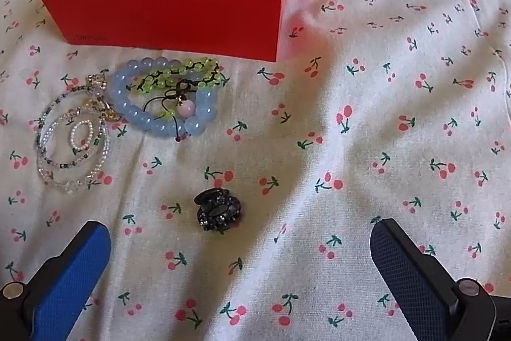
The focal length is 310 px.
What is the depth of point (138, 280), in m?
0.150
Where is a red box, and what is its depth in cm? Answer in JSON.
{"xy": [170, 21], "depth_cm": 19.0}
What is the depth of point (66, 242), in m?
0.161
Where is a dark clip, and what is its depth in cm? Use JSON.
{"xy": [218, 211], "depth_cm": 15.8}
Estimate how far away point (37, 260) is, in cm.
15.4
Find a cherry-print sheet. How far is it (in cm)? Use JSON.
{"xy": [417, 92], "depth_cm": 19.4}
